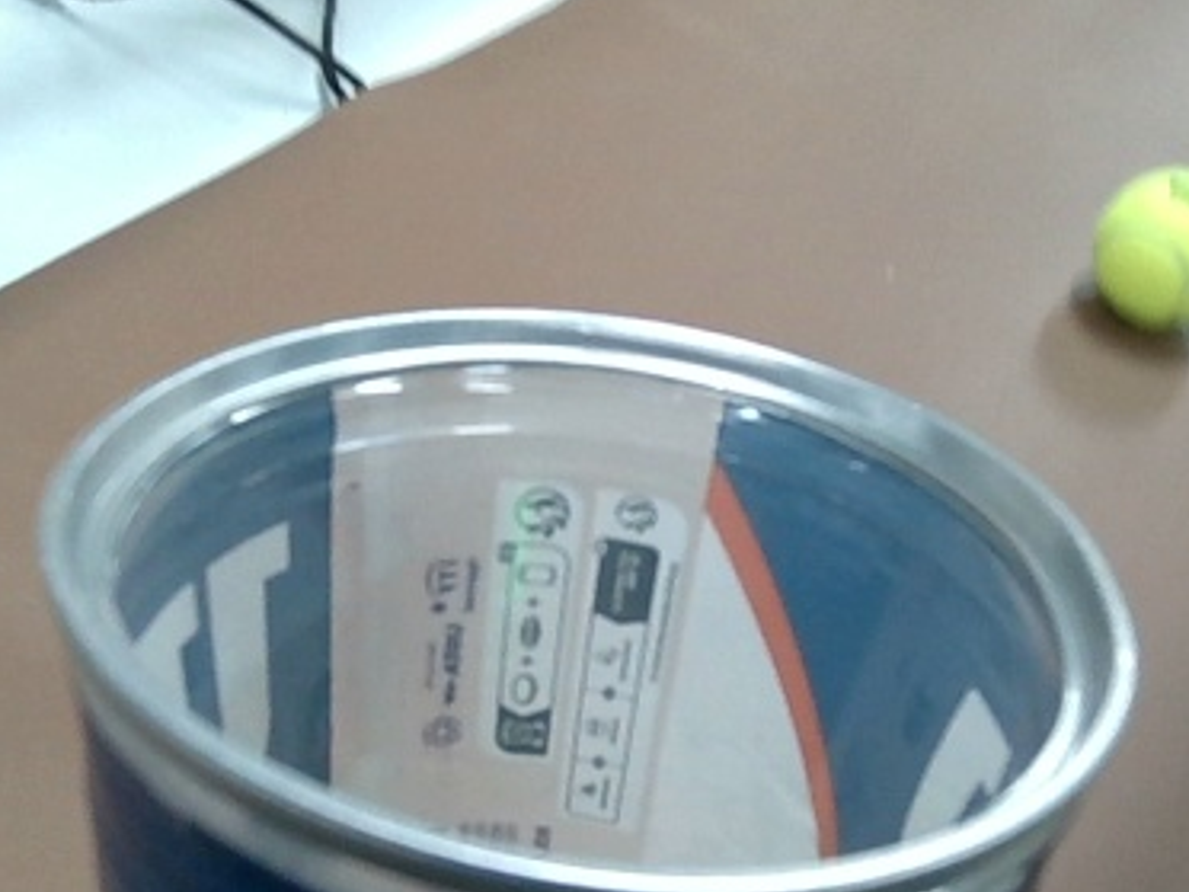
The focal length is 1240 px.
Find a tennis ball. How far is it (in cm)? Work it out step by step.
Position in the image: (1171, 250)
Edge pixels: (1171, 167), (1171, 327)
Size in the image = 327 − 167 = 160 px
True size ≈ 7.2 cm
Depth = focal length × true size ÷ size in the image = 1240 × 7.2 ÷ 160 = 55.8 cm
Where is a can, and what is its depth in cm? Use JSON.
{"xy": [602, 711], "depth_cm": 16.9}
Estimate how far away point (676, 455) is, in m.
0.16
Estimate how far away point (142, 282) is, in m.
0.51
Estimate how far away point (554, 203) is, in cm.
58.4
